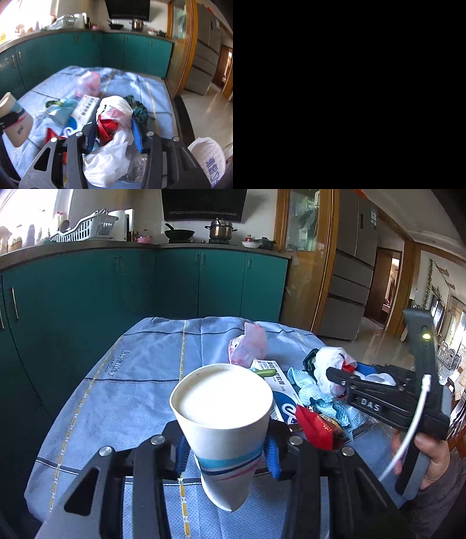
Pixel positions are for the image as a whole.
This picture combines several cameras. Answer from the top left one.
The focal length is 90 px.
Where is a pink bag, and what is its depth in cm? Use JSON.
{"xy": [90, 84], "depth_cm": 22.9}
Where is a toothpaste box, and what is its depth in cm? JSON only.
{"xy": [86, 109], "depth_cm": 18.8}
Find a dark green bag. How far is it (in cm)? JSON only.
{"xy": [139, 110], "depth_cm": 16.2}
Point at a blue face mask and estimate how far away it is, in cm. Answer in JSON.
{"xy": [61, 115], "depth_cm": 15.0}
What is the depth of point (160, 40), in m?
1.170
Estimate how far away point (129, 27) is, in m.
1.546
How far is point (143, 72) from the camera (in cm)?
160.6
